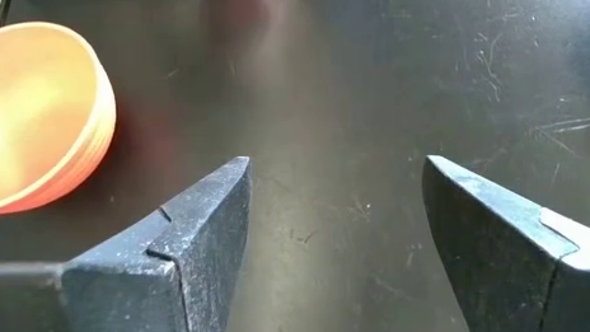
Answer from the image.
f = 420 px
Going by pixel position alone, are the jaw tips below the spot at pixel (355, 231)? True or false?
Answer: false
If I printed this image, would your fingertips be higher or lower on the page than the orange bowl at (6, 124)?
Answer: lower
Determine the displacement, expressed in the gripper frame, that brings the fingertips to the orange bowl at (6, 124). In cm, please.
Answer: 26.6 to the left, then 7.6 down, then 22.3 forward
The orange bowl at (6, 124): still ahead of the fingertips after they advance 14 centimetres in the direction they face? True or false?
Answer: true
